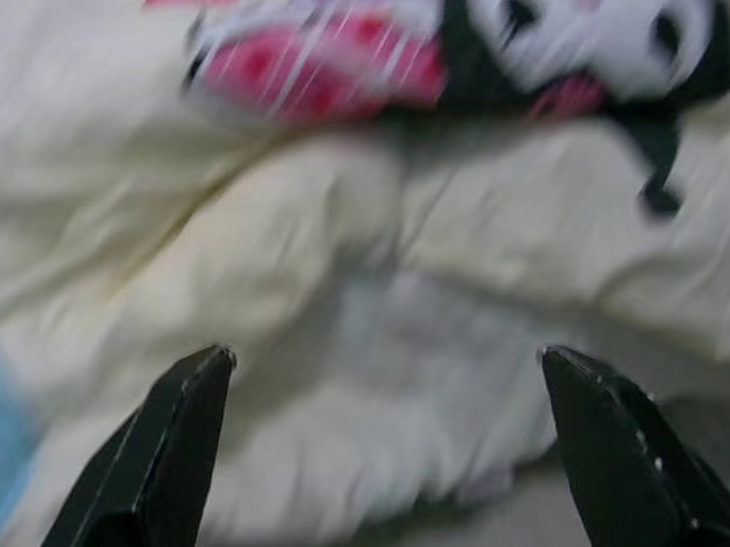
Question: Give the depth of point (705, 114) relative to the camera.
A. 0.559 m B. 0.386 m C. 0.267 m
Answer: C. 0.267 m

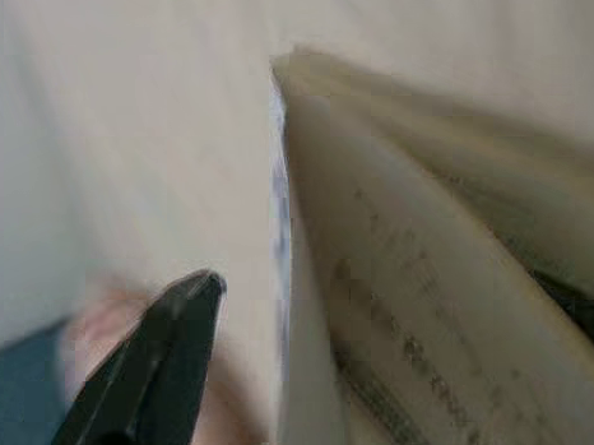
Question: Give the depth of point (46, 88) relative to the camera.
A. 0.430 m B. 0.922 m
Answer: B. 0.922 m

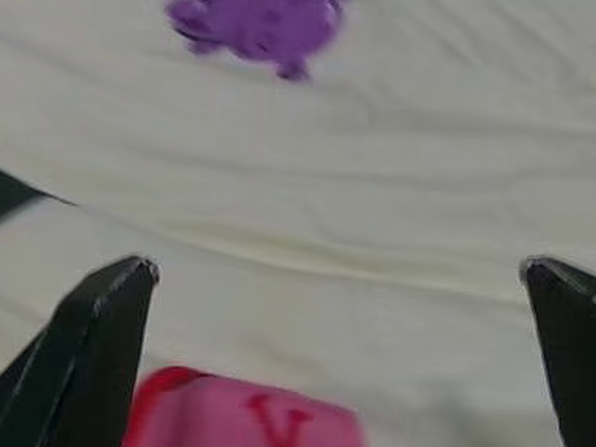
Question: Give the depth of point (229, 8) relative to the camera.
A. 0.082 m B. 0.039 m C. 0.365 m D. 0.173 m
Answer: C. 0.365 m

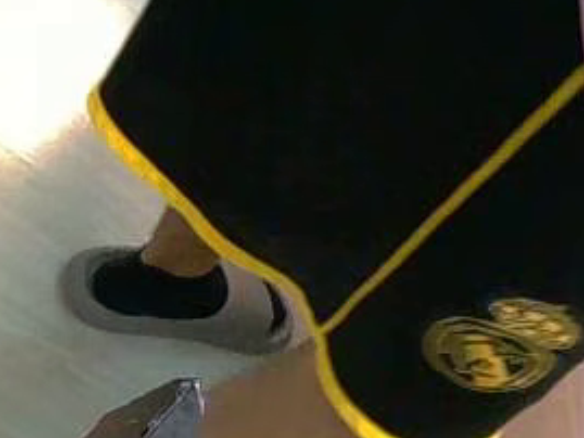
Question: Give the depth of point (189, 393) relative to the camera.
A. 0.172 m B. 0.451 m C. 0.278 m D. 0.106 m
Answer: D. 0.106 m

